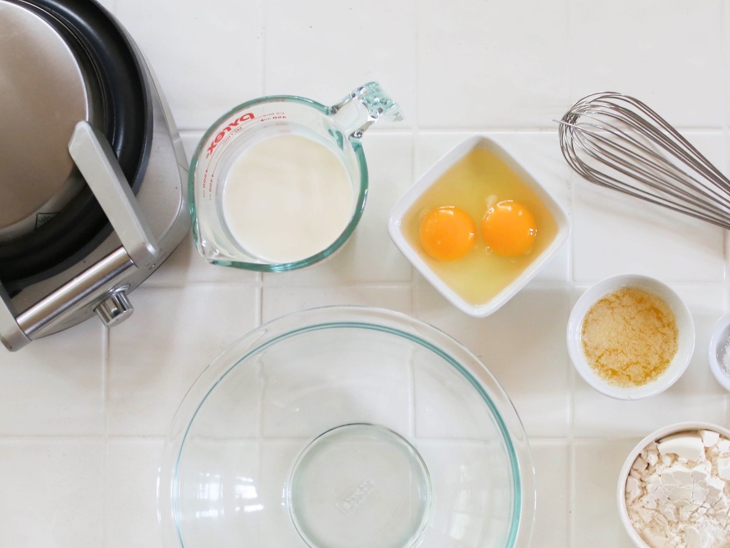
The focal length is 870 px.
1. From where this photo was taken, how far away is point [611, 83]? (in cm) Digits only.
62.1
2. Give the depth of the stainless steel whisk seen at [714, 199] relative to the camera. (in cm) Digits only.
62.0
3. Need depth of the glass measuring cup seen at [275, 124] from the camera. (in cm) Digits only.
58.1
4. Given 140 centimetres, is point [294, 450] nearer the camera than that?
yes
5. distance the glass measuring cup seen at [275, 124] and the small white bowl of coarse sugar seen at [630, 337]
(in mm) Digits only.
281
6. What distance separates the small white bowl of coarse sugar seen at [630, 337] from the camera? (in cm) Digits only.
59.6
